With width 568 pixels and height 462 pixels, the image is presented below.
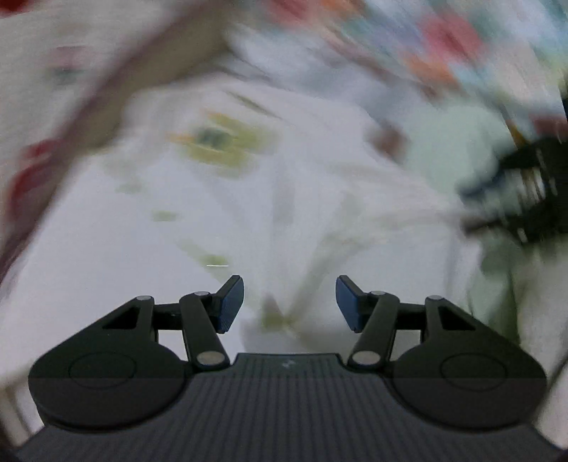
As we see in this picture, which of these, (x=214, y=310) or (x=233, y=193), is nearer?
(x=214, y=310)

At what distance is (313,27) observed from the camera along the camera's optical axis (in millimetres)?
561

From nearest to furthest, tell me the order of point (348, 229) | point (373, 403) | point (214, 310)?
point (373, 403) → point (214, 310) → point (348, 229)

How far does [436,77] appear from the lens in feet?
1.438

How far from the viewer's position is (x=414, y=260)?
0.871 feet

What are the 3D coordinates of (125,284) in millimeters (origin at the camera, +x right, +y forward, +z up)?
(-216, 311, -80)

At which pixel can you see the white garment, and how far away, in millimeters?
[178,231], 345 millimeters

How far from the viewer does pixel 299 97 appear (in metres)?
0.460

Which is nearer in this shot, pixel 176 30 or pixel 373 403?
pixel 373 403

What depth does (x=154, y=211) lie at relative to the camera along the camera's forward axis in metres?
0.366

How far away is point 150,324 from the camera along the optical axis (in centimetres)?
7.4

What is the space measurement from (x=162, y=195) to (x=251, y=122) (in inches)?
7.61

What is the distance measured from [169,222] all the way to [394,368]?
0.355 meters

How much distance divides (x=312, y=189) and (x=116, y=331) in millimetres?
317

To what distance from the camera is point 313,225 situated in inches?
13.10

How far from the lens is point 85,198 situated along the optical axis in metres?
0.396

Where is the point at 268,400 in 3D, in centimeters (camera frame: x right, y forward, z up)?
(-0.4, 4.7, -3.6)

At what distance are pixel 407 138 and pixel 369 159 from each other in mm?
78
